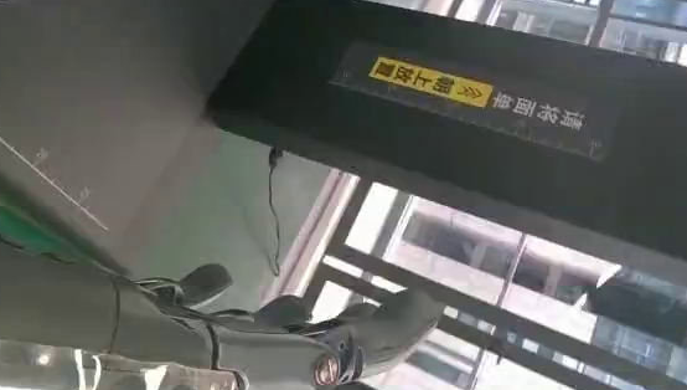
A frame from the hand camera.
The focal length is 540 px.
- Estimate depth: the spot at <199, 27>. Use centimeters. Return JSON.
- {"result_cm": 42}
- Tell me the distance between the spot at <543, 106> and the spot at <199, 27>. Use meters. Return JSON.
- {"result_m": 0.27}
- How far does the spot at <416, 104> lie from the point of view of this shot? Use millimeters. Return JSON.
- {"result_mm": 432}
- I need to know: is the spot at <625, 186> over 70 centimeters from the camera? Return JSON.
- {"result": false}
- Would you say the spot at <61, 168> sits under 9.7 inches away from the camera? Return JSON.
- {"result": false}
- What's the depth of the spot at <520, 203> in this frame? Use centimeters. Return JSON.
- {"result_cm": 39}
